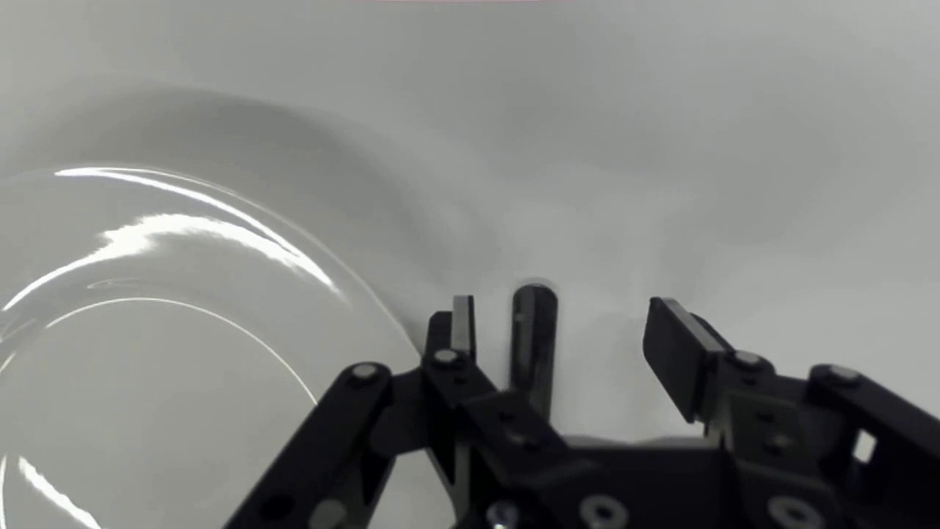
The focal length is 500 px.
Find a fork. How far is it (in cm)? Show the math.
Location: (533, 331)
Edge pixels: (510, 351), (554, 352)
Apparent size = √((554 - 510)² + (352 - 351)²) = 44 px
Physical size ≈ 1.6 cm
Distance = focal length × physical size / apparent size = 500 × 1.6 / 44 = 18.2 cm
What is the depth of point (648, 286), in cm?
17.4
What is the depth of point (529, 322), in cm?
17.9
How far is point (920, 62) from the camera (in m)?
0.16
